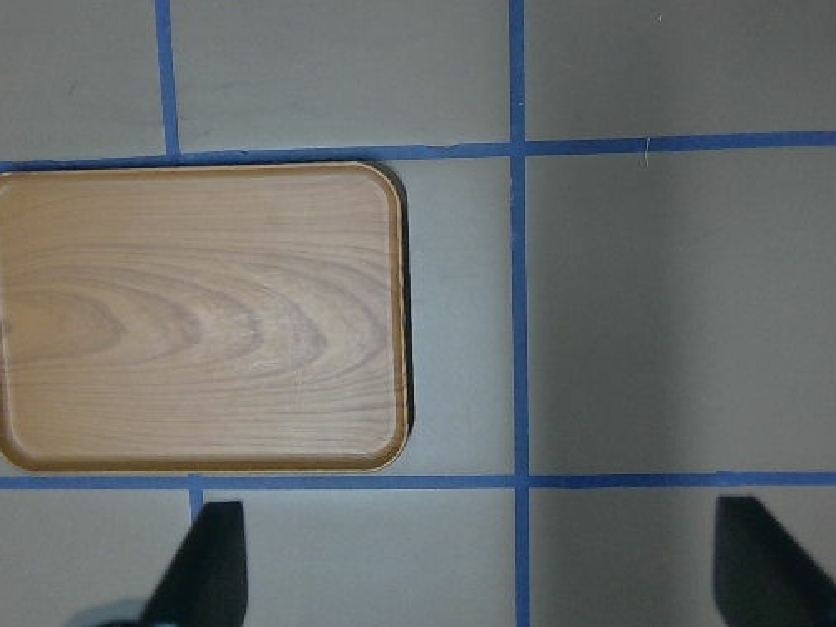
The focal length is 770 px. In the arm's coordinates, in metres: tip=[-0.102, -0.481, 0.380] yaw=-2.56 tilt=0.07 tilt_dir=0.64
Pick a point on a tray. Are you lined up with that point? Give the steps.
Tray: at (186, 320)
Where the gripper would land: (470, 262)
Offset right in the picture ≈ -0.204 m
Offset up in the picture ≈ -0.042 m
Picture right, in the arm's axes = (cos(yaw), sin(yaw)) = (cos(-2.56), sin(-2.56)) = (-0.836, -0.549)
Picture up, in the arm's axes = (-sin(yaw), cos(yaw)) = (0.549, -0.836)
Move = offset right · picture right + offset up · picture up = -0.204 · (-0.836, -0.549) + (-0.042) · (0.549, -0.836) = (0.147, 0.147) m
New position = tip + move = (-0.102, -0.481) + (0.147, 0.147) = (0.045, -0.334) m
Distance to move = √(0.147² + 0.147²) = 0.208 m
Lined up (within 0.02 m)? 0.208 ≥ 0.02, so no
